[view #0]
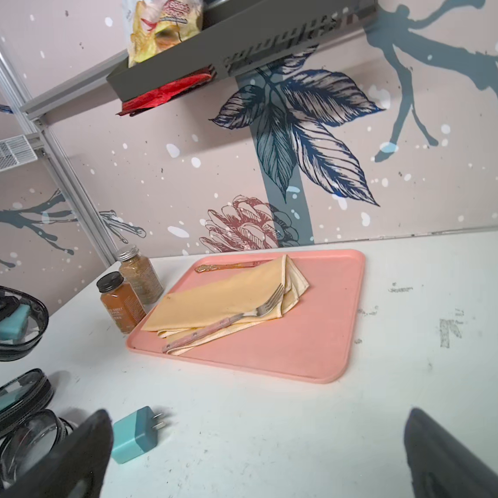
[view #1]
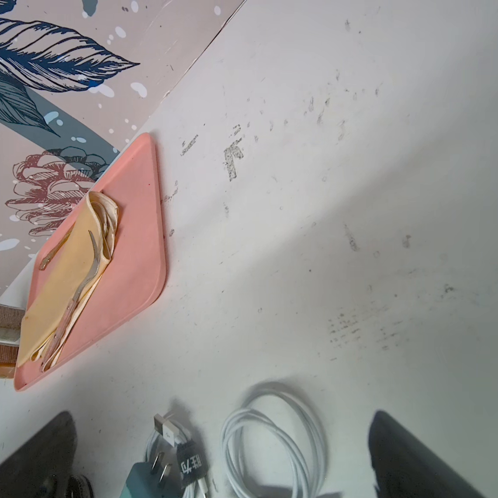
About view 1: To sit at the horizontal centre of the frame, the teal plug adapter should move right.
